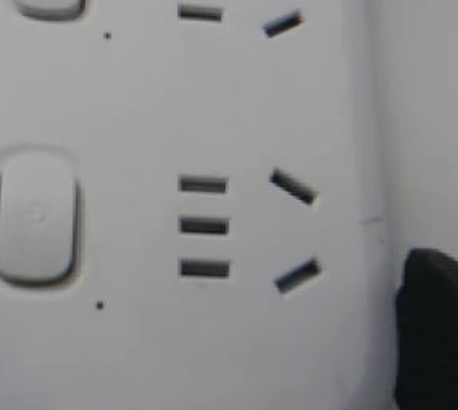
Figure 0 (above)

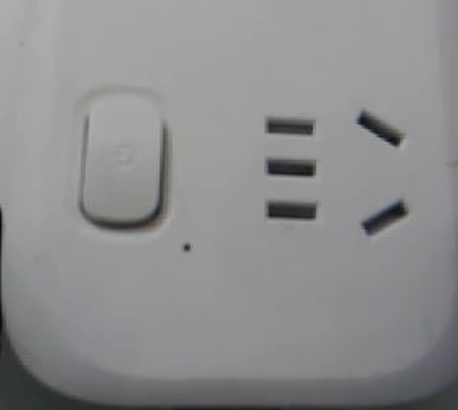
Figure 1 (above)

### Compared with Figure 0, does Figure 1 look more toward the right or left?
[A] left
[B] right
[A]

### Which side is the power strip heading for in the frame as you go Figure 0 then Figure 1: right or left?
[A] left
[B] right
[B]

